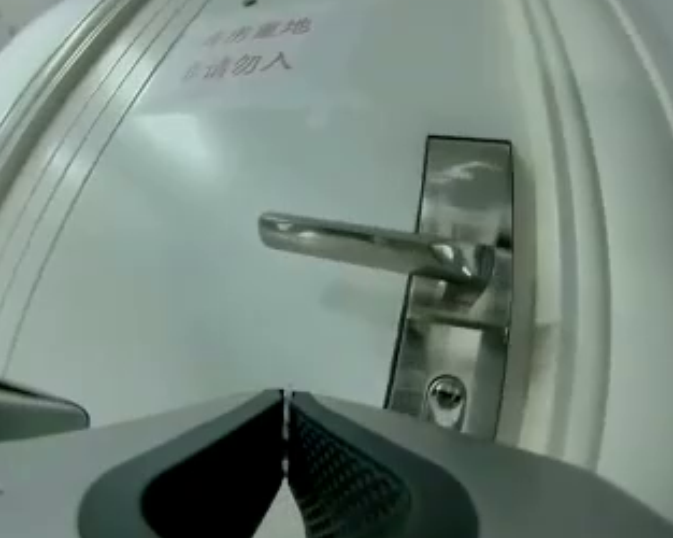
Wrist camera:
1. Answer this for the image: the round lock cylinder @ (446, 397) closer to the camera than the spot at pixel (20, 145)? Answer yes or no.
Yes.
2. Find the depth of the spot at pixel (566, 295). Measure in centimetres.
17.6 centimetres.
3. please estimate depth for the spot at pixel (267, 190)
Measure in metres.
0.281 metres.
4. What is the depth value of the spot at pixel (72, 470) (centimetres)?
4.7 centimetres.
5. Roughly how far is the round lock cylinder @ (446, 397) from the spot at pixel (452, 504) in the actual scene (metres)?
0.153 metres.
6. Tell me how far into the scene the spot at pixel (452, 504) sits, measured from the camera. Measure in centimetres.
5.1 centimetres.
